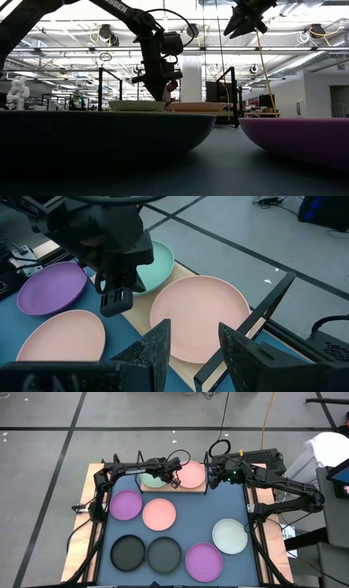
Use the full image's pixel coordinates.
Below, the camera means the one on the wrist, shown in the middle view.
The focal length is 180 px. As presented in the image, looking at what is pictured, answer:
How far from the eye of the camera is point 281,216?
6.691 ft

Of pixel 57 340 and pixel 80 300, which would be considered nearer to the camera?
pixel 57 340

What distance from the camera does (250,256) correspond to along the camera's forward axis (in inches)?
66.89

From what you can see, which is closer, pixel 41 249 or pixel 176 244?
pixel 41 249

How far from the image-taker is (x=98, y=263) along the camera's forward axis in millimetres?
271

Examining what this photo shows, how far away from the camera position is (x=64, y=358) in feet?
1.260

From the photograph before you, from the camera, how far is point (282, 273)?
1540 millimetres

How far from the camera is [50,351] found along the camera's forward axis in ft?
1.300

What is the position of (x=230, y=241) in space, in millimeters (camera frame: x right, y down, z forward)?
(589, -574, 1875)

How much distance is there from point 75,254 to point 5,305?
445 millimetres

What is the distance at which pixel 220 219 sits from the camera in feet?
6.990

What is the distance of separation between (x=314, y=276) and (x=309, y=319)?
0.451 metres

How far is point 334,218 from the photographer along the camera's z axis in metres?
1.752

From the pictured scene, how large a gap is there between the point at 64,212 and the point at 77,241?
0.036m

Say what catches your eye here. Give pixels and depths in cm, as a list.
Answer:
- pink plate [199, 316]: 37.6 cm

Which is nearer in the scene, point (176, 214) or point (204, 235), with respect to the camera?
point (204, 235)

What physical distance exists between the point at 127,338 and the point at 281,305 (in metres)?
1.328

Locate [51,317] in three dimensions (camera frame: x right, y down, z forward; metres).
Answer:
(-0.302, 0.057, 0.428)
